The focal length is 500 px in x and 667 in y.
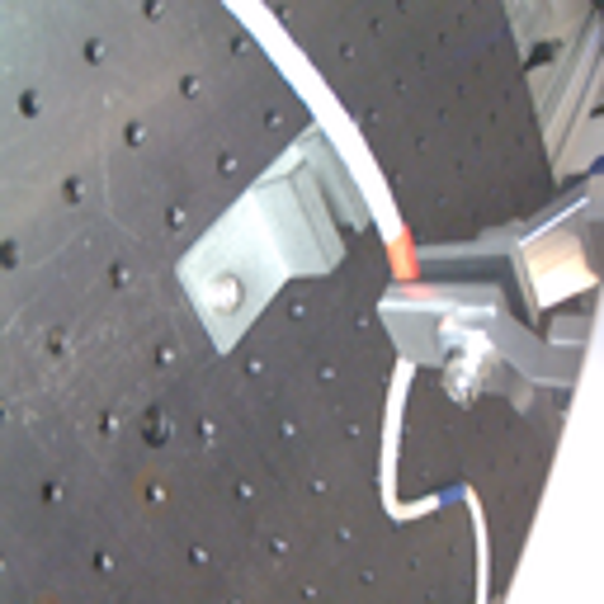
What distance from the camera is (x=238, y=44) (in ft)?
0.577

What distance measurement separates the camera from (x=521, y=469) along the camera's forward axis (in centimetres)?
30.4

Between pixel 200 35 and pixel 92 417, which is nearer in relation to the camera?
pixel 92 417

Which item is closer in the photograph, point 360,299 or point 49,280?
point 49,280

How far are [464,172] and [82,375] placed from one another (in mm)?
209

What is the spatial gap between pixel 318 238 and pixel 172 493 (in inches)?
3.19

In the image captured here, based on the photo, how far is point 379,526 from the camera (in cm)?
22.0

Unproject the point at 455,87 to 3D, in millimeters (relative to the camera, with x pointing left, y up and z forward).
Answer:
(-87, 89, 256)

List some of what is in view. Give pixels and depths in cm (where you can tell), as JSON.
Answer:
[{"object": "red band", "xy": [403, 247]}, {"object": "fixture", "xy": [266, 228], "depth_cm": 17.7}]

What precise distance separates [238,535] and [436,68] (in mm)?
198

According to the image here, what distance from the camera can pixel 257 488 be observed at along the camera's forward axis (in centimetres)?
18.0

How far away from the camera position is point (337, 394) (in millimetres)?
203

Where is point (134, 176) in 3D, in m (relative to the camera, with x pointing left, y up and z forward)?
(0.052, 0.030, 0.151)

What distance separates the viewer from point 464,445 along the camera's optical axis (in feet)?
0.855

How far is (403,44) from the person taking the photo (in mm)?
230

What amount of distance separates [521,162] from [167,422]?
25.9 cm

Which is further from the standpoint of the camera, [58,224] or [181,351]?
[181,351]

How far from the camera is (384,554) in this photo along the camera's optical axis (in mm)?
223
